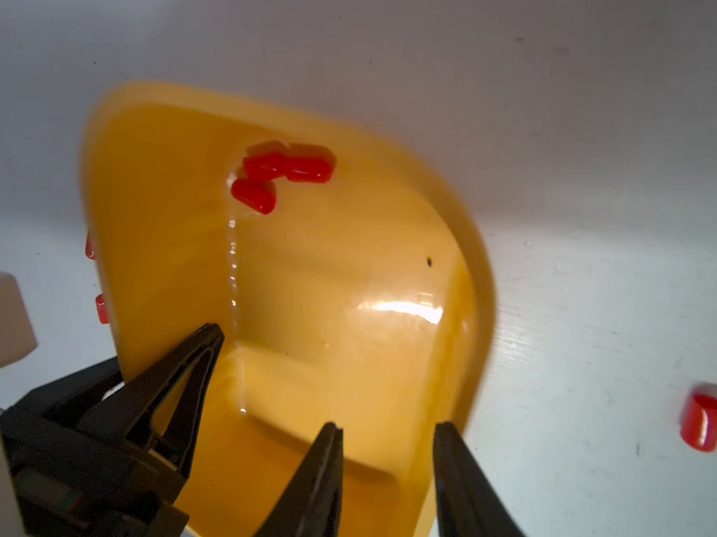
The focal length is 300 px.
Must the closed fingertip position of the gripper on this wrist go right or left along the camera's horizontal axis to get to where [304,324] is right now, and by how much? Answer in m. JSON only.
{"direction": "left", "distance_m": 0.041}

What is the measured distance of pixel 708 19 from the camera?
88 millimetres

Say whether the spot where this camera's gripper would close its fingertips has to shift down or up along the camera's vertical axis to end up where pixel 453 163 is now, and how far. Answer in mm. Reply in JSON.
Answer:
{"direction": "up", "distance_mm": 94}

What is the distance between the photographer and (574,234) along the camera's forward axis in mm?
122

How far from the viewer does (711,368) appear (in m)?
0.118

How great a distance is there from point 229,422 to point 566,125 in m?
0.264

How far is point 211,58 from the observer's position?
159mm

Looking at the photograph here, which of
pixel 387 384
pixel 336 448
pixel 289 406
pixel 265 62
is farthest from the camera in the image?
pixel 289 406

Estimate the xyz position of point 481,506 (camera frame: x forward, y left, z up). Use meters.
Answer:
(0.061, -0.026, -0.046)

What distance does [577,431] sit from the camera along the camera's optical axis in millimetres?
150

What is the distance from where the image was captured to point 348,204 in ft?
0.504

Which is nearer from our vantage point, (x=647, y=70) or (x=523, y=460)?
(x=647, y=70)

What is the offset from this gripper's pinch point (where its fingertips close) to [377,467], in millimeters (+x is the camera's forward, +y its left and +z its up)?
(114, -6, -79)

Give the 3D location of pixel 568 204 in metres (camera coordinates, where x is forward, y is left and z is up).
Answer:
(0.119, -0.088, 0.025)

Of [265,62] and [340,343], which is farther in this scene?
[340,343]

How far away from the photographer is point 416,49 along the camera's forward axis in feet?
0.401

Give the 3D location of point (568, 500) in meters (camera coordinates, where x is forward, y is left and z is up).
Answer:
(0.165, -0.122, -0.125)

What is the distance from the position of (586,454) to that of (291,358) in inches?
7.01

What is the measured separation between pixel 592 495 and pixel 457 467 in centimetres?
15.6

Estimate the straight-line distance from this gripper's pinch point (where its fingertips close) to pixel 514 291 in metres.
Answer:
0.089

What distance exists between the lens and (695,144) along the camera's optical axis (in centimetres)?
9.8

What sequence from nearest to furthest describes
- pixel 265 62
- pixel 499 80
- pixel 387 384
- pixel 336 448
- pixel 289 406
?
1. pixel 336 448
2. pixel 499 80
3. pixel 265 62
4. pixel 387 384
5. pixel 289 406

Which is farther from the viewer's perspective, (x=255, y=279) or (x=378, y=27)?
(x=255, y=279)

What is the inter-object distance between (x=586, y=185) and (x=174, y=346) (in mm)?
211

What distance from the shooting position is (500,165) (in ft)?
0.407

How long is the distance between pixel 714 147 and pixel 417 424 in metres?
0.180
